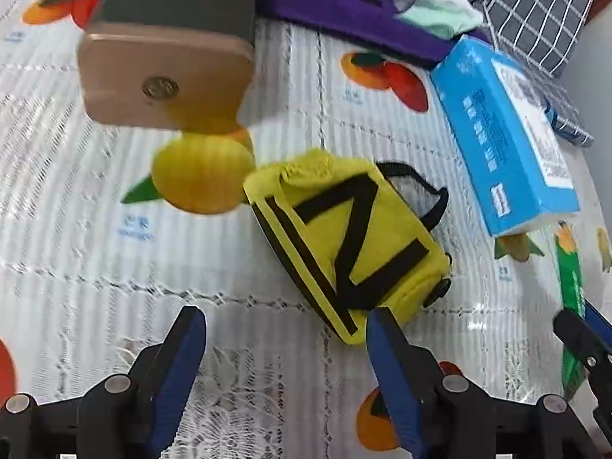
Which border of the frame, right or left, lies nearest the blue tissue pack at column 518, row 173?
right
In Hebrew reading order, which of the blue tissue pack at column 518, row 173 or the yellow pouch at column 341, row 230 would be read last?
the yellow pouch
